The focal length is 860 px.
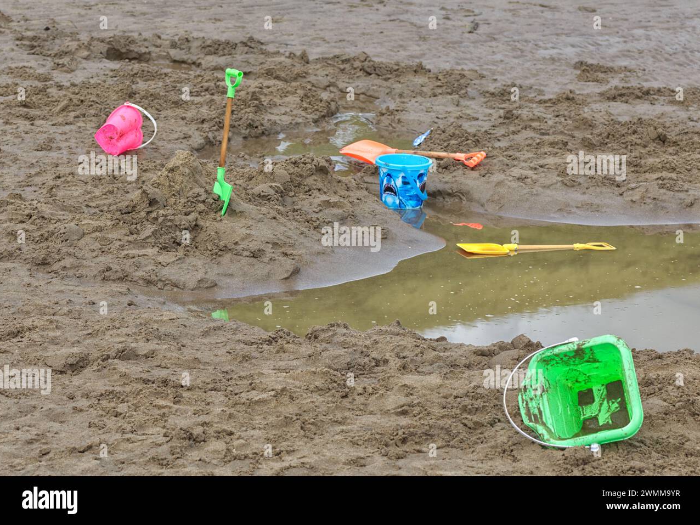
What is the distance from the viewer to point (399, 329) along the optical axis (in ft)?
17.6

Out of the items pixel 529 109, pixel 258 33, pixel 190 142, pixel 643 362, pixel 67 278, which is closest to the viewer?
pixel 643 362

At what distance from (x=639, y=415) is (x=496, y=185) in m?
4.85

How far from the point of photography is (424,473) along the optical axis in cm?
349

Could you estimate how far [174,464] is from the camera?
3546 mm

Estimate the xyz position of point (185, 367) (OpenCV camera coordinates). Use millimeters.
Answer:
(-888, 566, 4638)

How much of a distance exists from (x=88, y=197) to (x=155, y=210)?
791mm

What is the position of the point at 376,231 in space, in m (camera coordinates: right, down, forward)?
(0.22, -0.25, 7.11)

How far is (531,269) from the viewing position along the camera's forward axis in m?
6.80

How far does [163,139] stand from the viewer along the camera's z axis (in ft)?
28.9

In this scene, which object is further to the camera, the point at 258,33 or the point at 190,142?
the point at 258,33

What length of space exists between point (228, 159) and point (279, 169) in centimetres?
130

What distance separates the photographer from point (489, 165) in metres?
8.58

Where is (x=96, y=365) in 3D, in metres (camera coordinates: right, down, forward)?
(-1.34, 0.54, 4.53)

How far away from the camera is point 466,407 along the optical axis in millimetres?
4085

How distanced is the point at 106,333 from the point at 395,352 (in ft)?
5.49

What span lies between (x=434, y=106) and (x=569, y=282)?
453cm

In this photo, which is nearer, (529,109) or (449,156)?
(449,156)

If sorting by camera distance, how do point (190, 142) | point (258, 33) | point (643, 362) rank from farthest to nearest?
point (258, 33)
point (190, 142)
point (643, 362)

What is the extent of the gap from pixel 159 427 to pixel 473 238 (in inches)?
161

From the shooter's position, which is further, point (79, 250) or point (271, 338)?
point (79, 250)

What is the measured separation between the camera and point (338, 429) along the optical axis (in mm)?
3932

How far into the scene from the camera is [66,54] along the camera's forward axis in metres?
11.3
